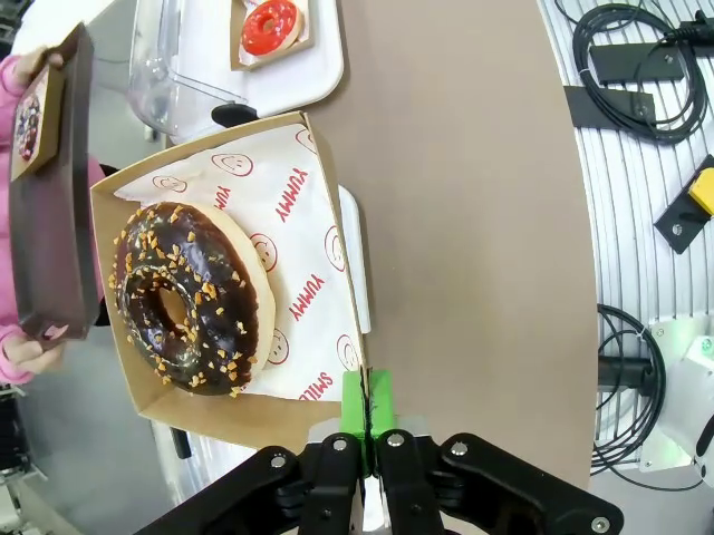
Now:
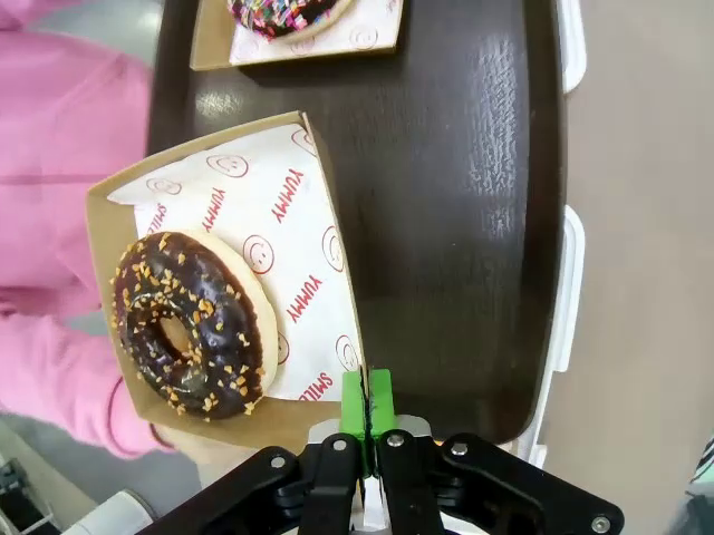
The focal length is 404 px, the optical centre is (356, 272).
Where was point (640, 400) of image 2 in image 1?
[476, 357]
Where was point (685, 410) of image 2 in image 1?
[542, 365]
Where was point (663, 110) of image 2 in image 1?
[429, 73]
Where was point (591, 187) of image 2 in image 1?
[368, 162]
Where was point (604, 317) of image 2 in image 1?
[405, 274]
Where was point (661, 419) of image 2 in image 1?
[511, 378]
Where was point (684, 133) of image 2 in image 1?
[455, 84]
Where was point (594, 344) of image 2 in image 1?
[403, 303]
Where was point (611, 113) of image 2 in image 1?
[379, 94]
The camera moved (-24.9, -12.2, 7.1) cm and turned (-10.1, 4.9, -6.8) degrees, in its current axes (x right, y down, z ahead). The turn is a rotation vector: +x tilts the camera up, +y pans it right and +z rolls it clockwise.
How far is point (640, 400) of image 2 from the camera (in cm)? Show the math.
Match in image 1: (476, 357)
Lens distortion: too large to triangulate
Depth ~ 37.8 cm
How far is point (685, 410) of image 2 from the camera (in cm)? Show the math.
Match in image 1: (542, 365)
Lens distortion: too large to triangulate
Depth ~ 35.8 cm
